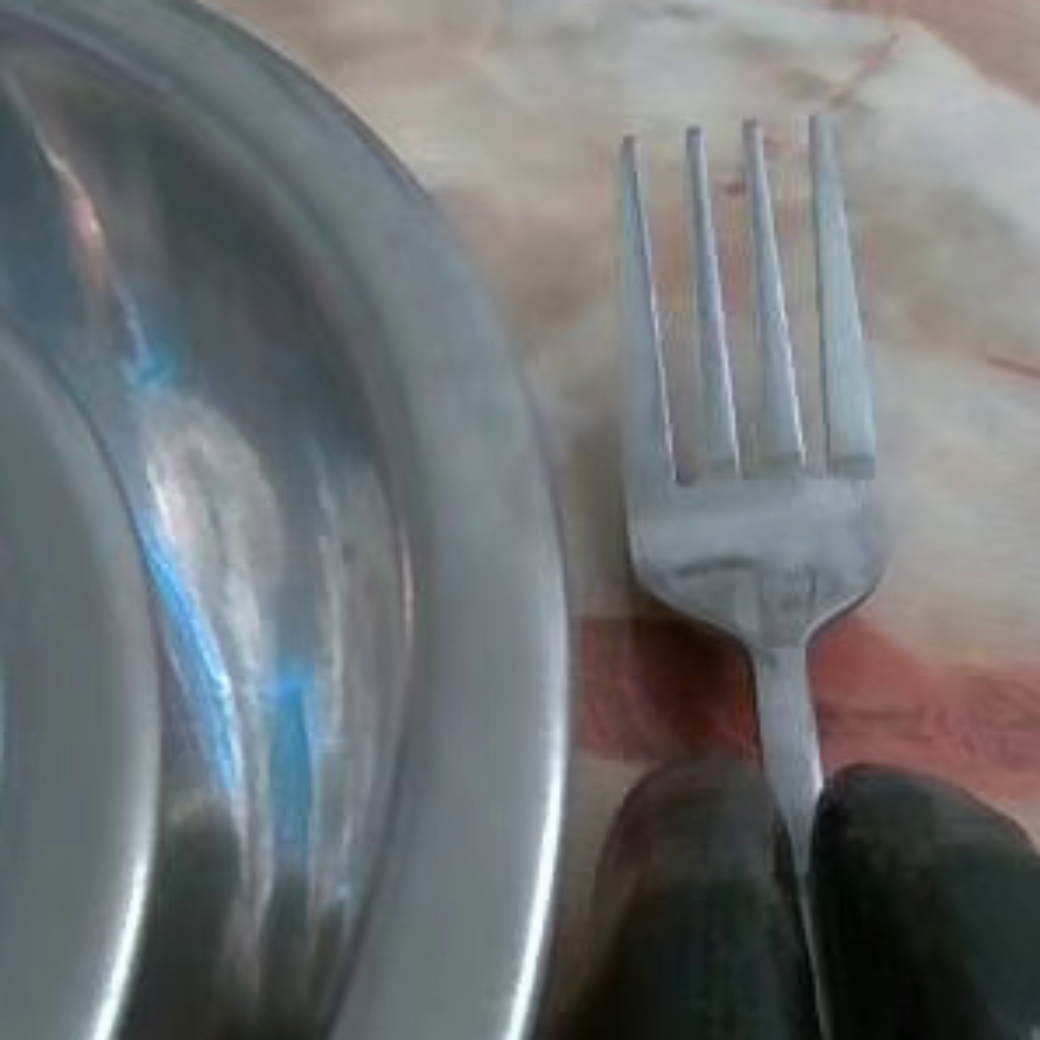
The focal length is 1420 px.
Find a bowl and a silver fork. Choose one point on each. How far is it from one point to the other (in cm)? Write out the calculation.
Bowl: pixel (211, 257), depth ≈ 9.5 cm
Silver fork: pixel (758, 537), depth ≈ 13.2 cm
Offset in the image plane ≈ 4.2 cm
Depth offset = 13.2 - 9.5 = 3.7 cm
Distance = √(offset in the image plane² + depth offset²) = √(4.2² + 3.7²) = 5.6 cm
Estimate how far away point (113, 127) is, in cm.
9.9
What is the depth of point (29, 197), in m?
0.10
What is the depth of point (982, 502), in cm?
13.5
